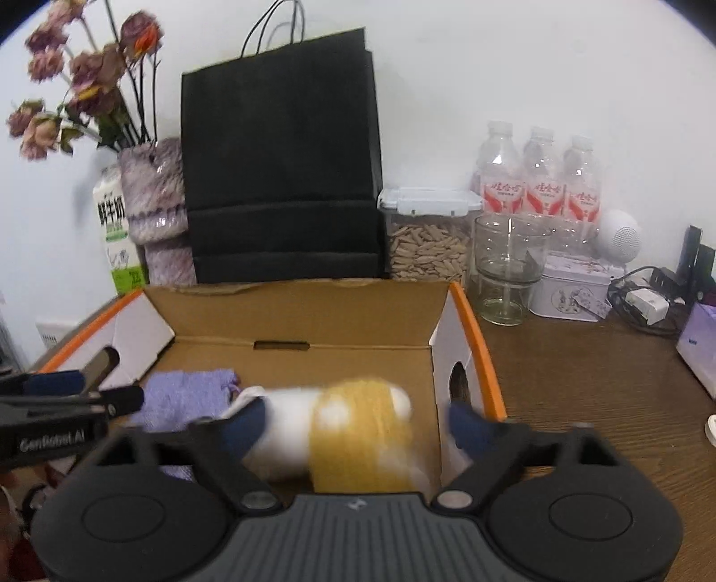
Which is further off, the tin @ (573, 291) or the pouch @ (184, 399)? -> The tin
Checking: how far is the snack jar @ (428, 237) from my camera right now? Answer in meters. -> Approx. 0.366 meters
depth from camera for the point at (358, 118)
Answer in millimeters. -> Approx. 303 millimeters
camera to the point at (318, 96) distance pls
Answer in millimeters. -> Approx. 300 millimeters
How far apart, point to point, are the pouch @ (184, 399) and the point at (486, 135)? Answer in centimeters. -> Approx. 47.9 centimeters
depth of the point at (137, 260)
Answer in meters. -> Approx. 0.473 meters
